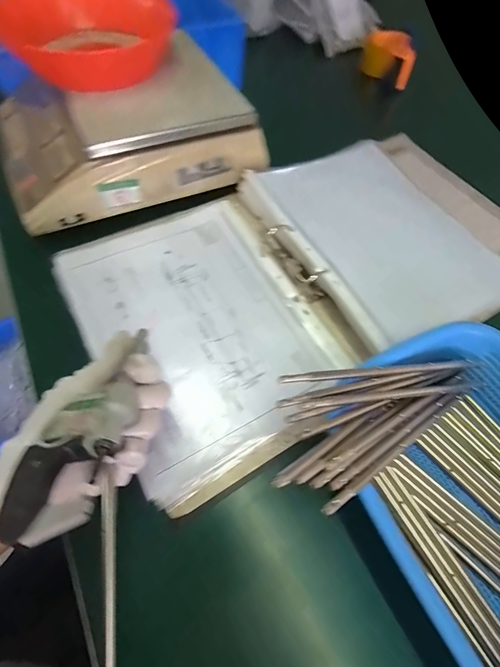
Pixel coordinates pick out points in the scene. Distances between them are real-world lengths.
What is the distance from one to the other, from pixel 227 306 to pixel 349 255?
0.197 meters

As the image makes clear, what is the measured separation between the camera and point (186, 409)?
318 millimetres

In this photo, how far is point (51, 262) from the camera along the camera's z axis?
400mm

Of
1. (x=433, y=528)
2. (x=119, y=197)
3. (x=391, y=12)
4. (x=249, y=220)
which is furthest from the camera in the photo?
(x=391, y=12)

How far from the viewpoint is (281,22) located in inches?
27.40

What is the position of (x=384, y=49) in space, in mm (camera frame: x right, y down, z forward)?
(260, -549, 629)

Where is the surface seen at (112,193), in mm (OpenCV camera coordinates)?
(-168, -170, 396)

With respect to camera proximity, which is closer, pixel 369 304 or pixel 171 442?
pixel 171 442

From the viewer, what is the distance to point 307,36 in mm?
704

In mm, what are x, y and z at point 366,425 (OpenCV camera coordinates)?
(93, 73, 260)

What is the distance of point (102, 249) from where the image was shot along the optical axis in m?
0.409

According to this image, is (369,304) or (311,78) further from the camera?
(311,78)

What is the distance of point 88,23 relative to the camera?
0.469m

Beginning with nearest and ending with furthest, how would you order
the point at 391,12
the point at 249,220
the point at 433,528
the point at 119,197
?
the point at 433,528 < the point at 119,197 < the point at 249,220 < the point at 391,12

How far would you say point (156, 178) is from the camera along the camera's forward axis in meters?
0.408

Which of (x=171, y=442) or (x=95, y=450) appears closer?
(x=95, y=450)

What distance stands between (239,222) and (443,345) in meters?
0.289

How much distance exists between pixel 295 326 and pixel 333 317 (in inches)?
2.05

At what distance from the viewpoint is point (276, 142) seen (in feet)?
2.967

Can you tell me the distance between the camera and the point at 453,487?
30.5 centimetres

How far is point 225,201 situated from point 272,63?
0.551 m

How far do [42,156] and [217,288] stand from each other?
0.926ft

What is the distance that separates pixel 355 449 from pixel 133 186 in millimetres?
383
